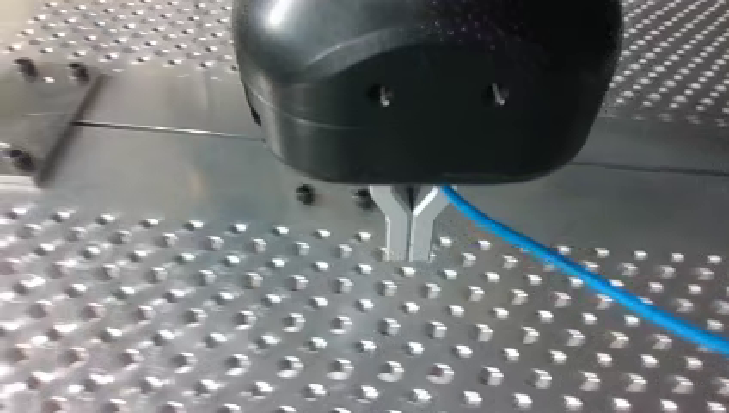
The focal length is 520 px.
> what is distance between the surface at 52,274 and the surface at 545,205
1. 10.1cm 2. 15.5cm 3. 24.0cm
3. 24.0cm
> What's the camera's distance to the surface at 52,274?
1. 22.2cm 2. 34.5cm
1. 22.2cm
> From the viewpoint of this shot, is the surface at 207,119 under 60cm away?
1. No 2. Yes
2. Yes
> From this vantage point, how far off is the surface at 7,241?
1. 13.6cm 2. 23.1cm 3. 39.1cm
2. 23.1cm
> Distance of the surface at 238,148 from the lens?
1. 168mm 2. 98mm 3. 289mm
3. 289mm
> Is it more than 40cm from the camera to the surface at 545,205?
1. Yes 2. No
2. No
